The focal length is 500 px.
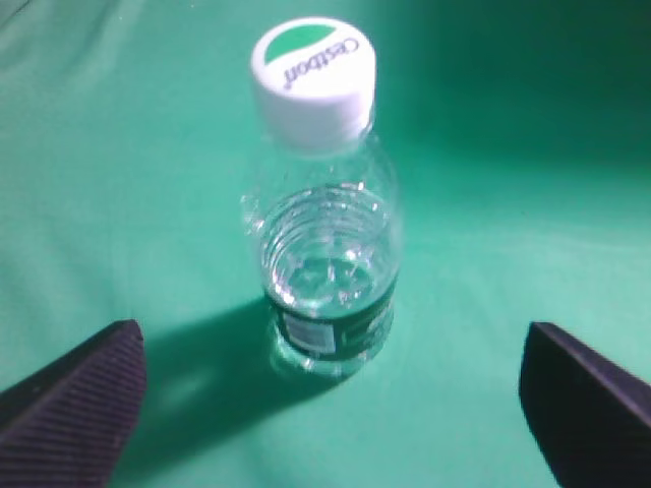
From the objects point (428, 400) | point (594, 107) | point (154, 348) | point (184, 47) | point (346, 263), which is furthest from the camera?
point (184, 47)

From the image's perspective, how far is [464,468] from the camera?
23.5 centimetres

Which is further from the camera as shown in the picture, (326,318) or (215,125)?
(215,125)

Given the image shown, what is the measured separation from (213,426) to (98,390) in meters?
0.181

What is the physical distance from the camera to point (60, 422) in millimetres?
75

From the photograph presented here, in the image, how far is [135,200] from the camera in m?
0.331

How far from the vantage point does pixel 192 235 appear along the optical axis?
31.5 centimetres

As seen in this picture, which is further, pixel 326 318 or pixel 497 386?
pixel 326 318

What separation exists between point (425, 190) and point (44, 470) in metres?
0.282

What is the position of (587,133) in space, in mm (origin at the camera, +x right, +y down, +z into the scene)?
(177, -63, 341)

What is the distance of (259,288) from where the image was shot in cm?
29.3

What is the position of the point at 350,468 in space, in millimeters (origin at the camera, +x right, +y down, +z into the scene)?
(12, 114, 238)

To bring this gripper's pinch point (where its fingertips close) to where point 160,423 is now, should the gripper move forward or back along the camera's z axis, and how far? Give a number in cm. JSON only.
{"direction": "back", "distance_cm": 2.0}

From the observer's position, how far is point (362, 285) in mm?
183

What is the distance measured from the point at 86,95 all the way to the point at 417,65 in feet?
0.839

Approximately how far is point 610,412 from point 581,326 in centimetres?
21.3

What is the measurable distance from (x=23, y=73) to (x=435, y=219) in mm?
343

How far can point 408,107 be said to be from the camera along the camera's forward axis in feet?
1.197

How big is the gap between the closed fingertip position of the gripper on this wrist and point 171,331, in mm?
39

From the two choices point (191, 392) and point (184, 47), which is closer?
point (191, 392)

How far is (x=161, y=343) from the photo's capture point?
10.2 cm

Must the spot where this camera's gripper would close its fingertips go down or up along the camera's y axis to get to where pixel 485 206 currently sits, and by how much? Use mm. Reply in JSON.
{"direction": "up", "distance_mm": 45}

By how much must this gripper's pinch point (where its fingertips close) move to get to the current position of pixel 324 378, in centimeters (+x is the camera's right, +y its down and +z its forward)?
(-0.3, 4.7, 14.0)

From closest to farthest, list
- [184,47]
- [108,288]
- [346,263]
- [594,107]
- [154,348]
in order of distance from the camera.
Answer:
[154,348], [346,263], [108,288], [594,107], [184,47]

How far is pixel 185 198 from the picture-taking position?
1.083ft

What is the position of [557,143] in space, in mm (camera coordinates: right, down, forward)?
(156, -56, 338)

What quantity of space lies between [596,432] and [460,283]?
0.212 m
